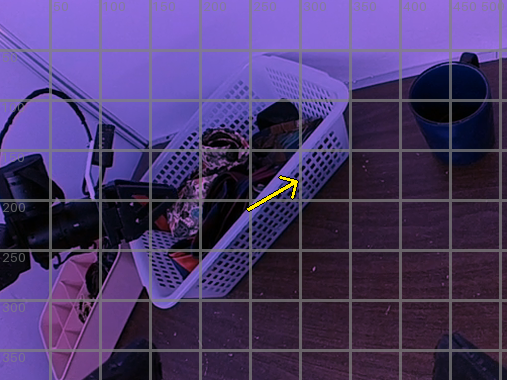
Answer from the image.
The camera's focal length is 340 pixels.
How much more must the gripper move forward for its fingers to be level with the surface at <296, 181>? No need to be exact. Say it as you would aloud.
Twelve inches.

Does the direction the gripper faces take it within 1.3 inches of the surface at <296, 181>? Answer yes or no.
No.

